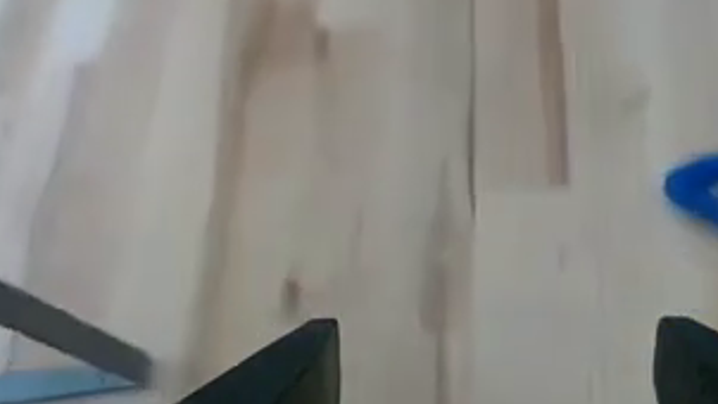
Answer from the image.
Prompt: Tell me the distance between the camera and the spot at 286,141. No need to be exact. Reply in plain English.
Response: 39cm.

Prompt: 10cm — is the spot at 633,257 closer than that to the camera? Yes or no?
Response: No

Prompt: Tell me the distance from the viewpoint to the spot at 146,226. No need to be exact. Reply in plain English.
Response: That's 39cm.

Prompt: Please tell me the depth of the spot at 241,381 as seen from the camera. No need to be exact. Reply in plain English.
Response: About 8cm from the camera.

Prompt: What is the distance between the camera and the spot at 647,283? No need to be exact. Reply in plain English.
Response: It's about 30cm away.

